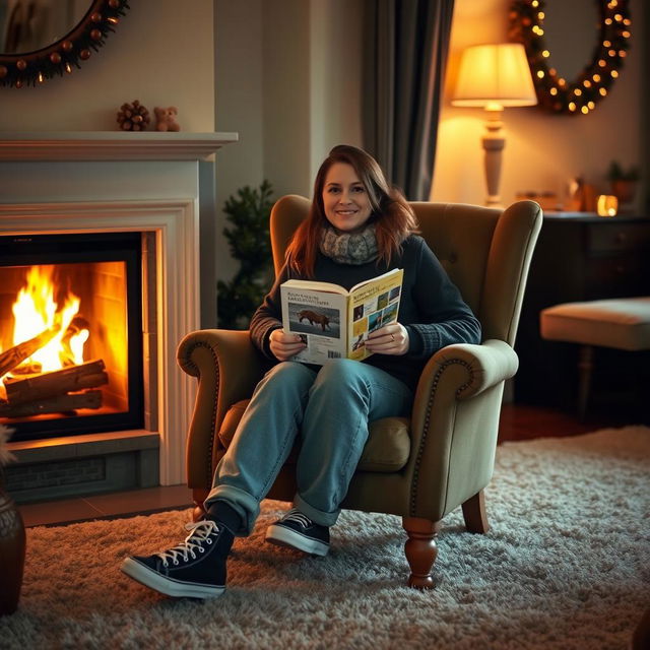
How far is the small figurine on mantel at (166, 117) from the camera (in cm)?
332.6
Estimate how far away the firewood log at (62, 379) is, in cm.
342.0
